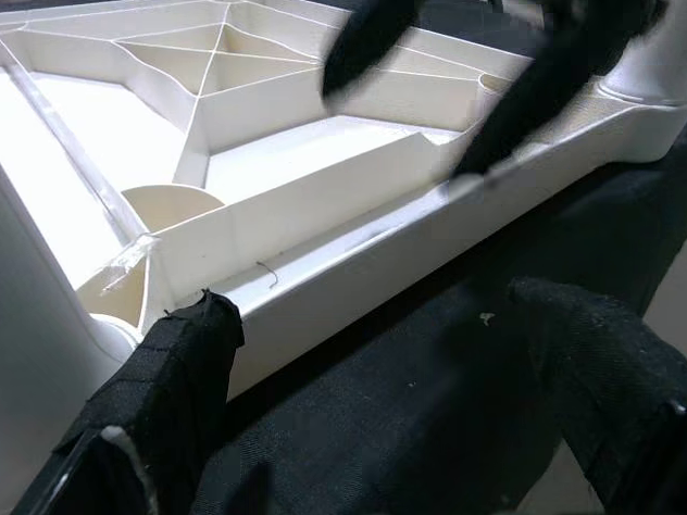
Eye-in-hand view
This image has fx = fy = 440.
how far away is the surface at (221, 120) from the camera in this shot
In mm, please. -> 261mm
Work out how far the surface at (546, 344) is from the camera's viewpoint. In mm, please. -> 89mm
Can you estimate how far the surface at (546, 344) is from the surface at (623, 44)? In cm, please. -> 10.0cm
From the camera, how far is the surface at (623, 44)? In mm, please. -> 129mm
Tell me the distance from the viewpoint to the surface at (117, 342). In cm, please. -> 10.5cm
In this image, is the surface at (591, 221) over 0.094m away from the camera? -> yes
